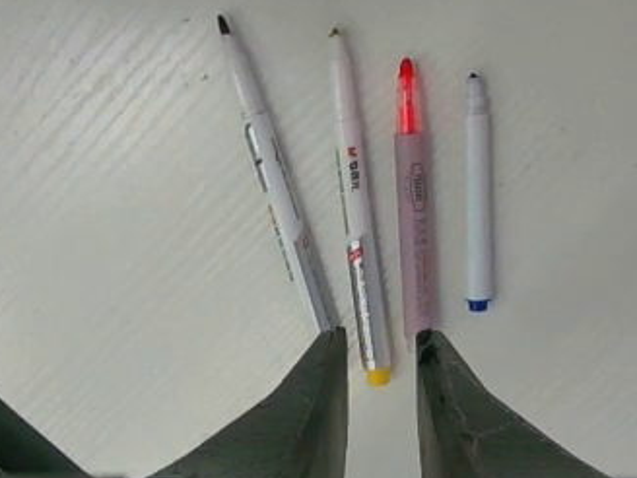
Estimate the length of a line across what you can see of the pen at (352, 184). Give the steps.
True size ≈ 12.8 cm
Edges: (333, 32), (379, 384)
Size in pixels = √((379 − 333)² + (384 − 32)²) = 355 px
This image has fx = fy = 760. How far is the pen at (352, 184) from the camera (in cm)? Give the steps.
Depth = focal length × true size ÷ size in pixels = 760 × 12.8 ÷ 355 = 27.4 cm
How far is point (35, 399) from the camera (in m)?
0.309
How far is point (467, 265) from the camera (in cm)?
27.3
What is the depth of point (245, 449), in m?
0.087
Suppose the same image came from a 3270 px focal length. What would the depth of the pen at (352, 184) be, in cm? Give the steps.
Depth = focal length × true size ÷ size in pixels = 3270 × 12.8 ÷ 355 = 117.9 cm
